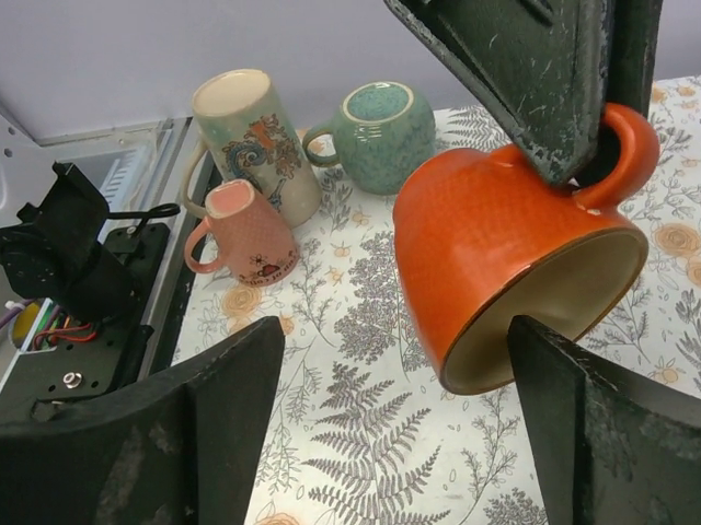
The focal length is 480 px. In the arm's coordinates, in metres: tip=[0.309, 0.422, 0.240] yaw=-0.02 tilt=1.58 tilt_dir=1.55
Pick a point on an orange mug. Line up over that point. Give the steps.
Orange mug: at (487, 241)
Where the gripper would land: (395, 325)
Gap right in the picture ~ 0.026 m
Gap up in the picture ~ -0.008 m, after correcting for the viewing angle (in raw pixels, the point is above the landing spot)
Picture right, in the arm's axes = (cos(yaw), sin(yaw)) = (cos(-0.02), sin(-0.02)) = (1.000, -0.020)
Picture up, in the arm's axes = (-sin(yaw), cos(yaw)) = (0.020, 1.000)
Move = gap right * picture right + gap up * picture up = 0.026 * (1.000, -0.020) + (-0.008) * (0.020, 1.000) = (0.026, -0.009) m
Target = tip + move = (0.309, 0.422) + (0.026, -0.009) = (0.335, 0.413) m
Distance to move = sqrt(0.026**2 + (-0.009)**2) = 0.028 m
Already lined up (within 0.02 m)? 0.028 >= 0.02, so no
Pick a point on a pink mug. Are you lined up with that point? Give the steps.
Pink mug: at (241, 230)
Where the gripper would land: (395, 325)
Gap right in the picture ~ -0.150 m
Gap up in the picture ~ 0.203 m
Picture right, in the arm's axes = (cos(yaw), sin(yaw)) = (cos(-0.02), sin(-0.02)) = (1.000, -0.020)
Picture up, in the arm's axes = (-sin(yaw), cos(yaw)) = (0.020, 1.000)
Move = gap right * picture right + gap up * picture up = -0.150 * (1.000, -0.020) + 0.203 * (0.020, 1.000) = (-0.146, 0.206) m
Target = tip + move = (0.309, 0.422) + (-0.146, 0.206) = (0.163, 0.628) m
Distance to move = sqrt((-0.146)**2 + 0.206**2) = 0.252 m
Lined up (within 0.02 m)? 0.252 >= 0.02, so no
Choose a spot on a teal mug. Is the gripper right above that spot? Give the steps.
Teal mug: at (385, 132)
Where the gripper would land: (395, 325)
Gap right in the picture ~ -0.026 m
Gap up in the picture ~ 0.304 m
Picture right, in the arm's axes = (cos(yaw), sin(yaw)) = (cos(-0.02), sin(-0.02)) = (1.000, -0.020)
Picture up, in the arm's axes = (-sin(yaw), cos(yaw)) = (0.020, 1.000)
Move = gap right * picture right + gap up * picture up = -0.026 * (1.000, -0.020) + 0.304 * (0.020, 1.000) = (-0.020, 0.305) m
Target = tip + move = (0.309, 0.422) + (-0.020, 0.305) = (0.289, 0.727) m
Distance to move = sqrt((-0.020)**2 + 0.305**2) = 0.306 m
Lined up (within 0.02 m)? 0.306 >= 0.02, so no
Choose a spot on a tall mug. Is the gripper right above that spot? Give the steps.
Tall mug: at (245, 143)
Where the gripper would land: (395, 325)
Gap right in the picture ~ -0.145 m
Gap up in the picture ~ 0.269 m
Picture right, in the arm's axes = (cos(yaw), sin(yaw)) = (cos(-0.02), sin(-0.02)) = (1.000, -0.020)
Picture up, in the arm's axes = (-sin(yaw), cos(yaw)) = (0.020, 1.000)
Move = gap right * picture right + gap up * picture up = -0.145 * (1.000, -0.020) + 0.269 * (0.020, 1.000) = (-0.140, 0.272) m
Target = tip + move = (0.309, 0.422) + (-0.140, 0.272) = (0.169, 0.694) m
Distance to move = sqrt((-0.140)**2 + 0.272**2) = 0.306 m
Lined up (within 0.02 m)? 0.306 >= 0.02, so no
